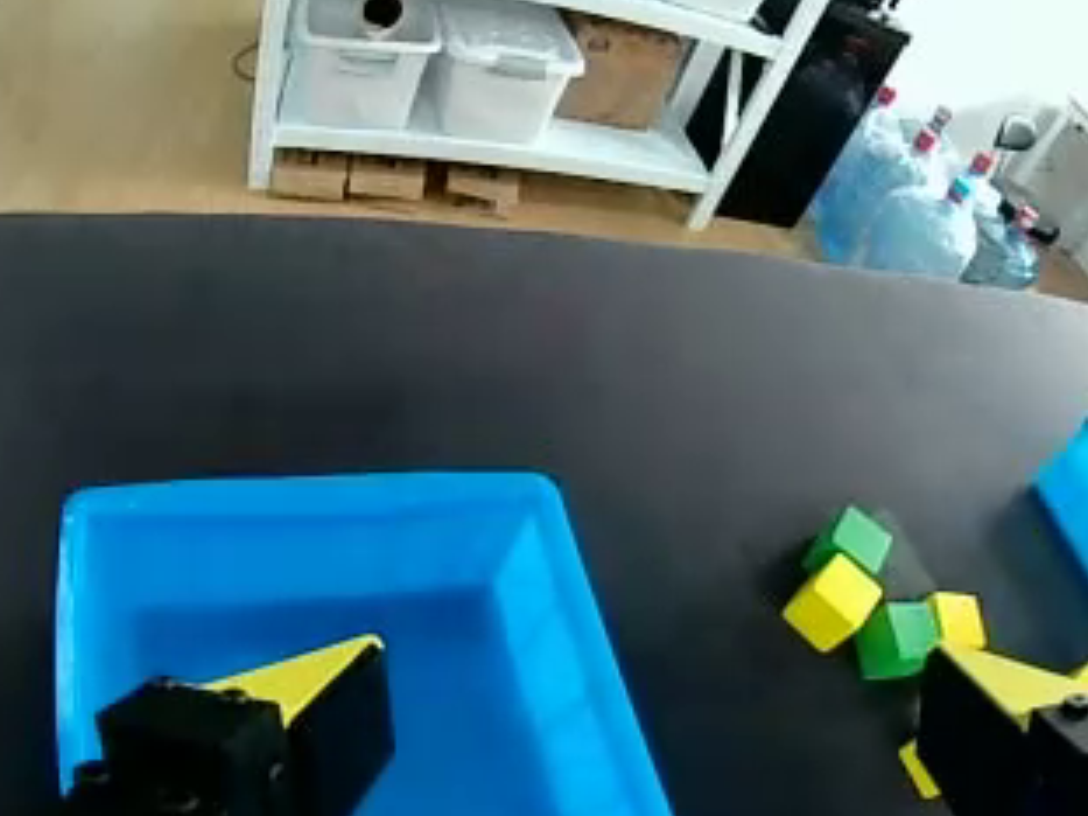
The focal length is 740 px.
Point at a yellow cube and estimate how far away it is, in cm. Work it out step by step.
Pixel: (834, 604)
Endpoints: (802, 635), (867, 571)
Span in pixels = √((867 − 802)² + (635 − 571)²) = 91 px
Physical span ≈ 4.3 cm
Depth = focal length × physical span / span in pixels = 740 × 4.3 / 91 = 35.0 cm
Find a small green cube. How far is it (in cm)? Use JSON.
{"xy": [893, 639], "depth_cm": 32.0}
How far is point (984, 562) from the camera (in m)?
0.42
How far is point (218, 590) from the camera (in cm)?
22.7
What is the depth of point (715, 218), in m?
1.96
